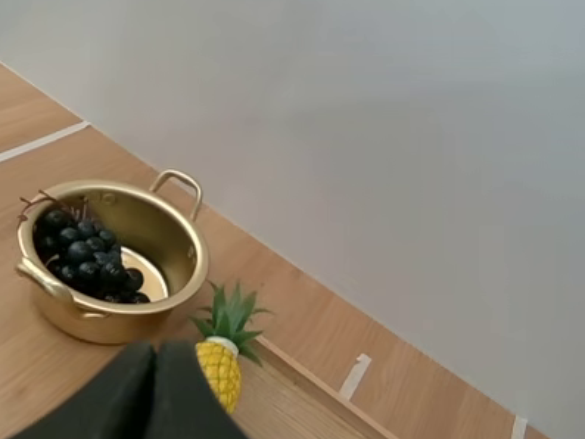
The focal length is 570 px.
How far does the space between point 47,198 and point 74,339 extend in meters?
0.127

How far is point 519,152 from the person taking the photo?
1.708ft

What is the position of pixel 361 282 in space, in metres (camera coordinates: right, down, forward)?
(0.074, 0.068, 0.642)

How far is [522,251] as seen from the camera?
0.555 meters

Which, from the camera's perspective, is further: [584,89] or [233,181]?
[233,181]

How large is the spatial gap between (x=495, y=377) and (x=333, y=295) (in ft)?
0.605

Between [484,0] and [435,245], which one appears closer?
[484,0]

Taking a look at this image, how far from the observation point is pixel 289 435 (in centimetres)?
47.8

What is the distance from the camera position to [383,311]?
0.643 m

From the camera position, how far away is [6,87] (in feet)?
2.357

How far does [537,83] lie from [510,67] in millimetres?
25

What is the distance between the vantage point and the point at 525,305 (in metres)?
0.574

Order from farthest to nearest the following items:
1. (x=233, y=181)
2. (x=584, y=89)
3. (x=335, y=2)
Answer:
(x=233, y=181)
(x=335, y=2)
(x=584, y=89)

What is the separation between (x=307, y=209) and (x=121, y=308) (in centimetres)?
26.3

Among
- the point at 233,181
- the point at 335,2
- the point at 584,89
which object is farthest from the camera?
the point at 233,181

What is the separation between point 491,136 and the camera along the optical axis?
52.5 centimetres

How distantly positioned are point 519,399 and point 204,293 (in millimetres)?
341

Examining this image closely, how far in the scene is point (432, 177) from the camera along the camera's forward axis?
1.844ft

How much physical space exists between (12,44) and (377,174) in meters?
0.522

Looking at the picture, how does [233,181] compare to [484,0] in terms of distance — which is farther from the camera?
[233,181]

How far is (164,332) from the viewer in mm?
515

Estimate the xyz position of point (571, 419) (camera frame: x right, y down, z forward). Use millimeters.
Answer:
(272, 197, 600)

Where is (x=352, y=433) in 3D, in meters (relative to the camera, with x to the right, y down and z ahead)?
(0.051, 0.186, 0.507)
